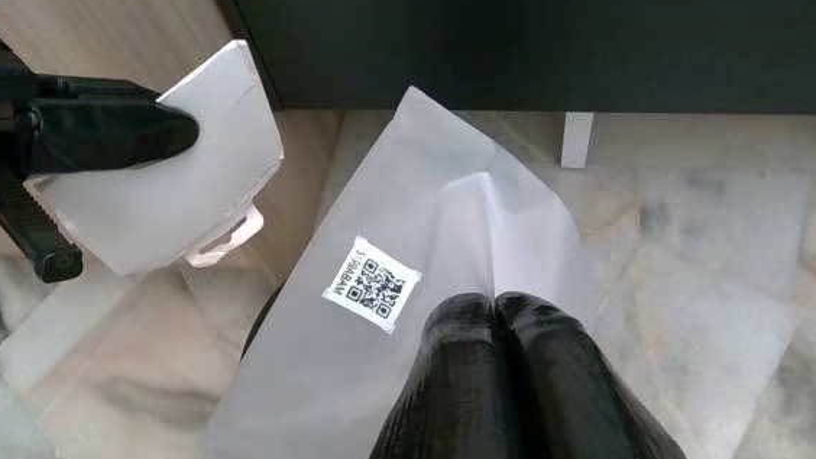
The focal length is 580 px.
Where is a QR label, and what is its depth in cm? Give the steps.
Location: (395, 293)
Edge pixels: (341, 267), (405, 301)
Size in the image = √((405 - 341)² + (301 - 267)²) = 72 px
Real size ≈ 1.6 cm
Distance from the camera = focal length · real size / size in the image = 580 · 1.6 / 72 = 12.9 cm
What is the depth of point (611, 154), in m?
0.91
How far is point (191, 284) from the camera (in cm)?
90.9
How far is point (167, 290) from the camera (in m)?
0.91
